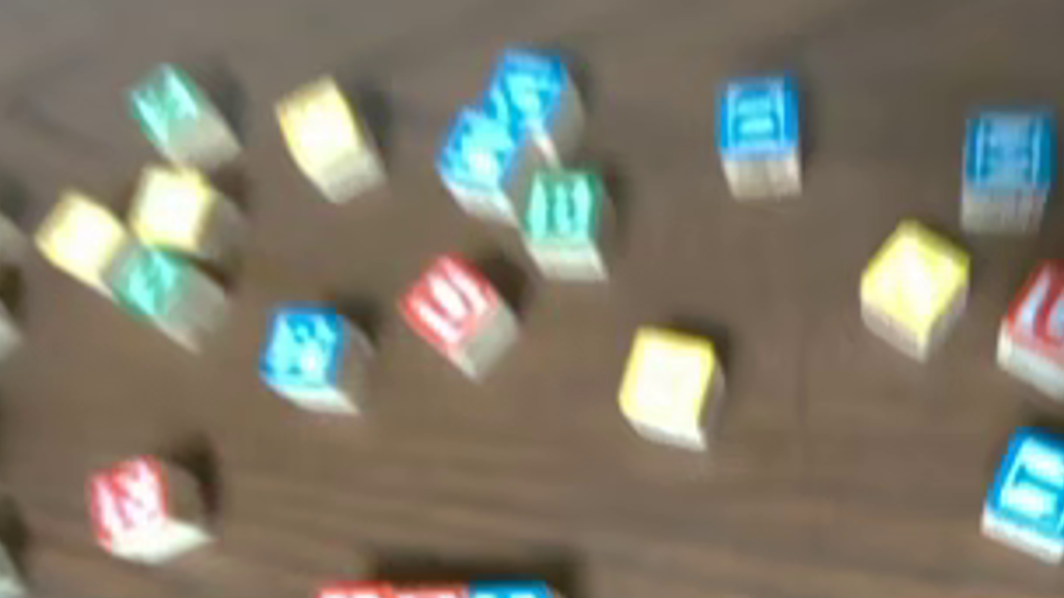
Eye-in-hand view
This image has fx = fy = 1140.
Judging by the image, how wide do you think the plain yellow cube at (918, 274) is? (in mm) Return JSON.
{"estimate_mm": 37}

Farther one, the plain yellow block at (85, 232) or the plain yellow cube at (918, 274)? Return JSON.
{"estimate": "plain yellow block"}

